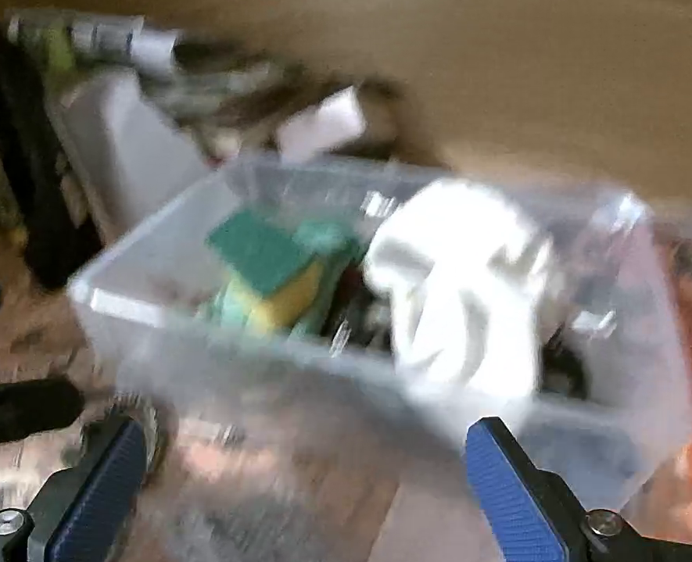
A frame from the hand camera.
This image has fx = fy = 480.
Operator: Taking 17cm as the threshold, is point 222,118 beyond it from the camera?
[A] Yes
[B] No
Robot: A
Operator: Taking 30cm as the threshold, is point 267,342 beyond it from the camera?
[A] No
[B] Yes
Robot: A
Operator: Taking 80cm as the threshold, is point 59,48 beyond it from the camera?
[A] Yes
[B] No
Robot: B
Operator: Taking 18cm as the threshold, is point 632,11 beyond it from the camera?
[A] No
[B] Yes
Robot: B
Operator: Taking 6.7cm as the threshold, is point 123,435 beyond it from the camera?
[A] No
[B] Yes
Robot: B
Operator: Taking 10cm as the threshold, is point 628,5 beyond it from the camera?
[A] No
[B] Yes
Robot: B
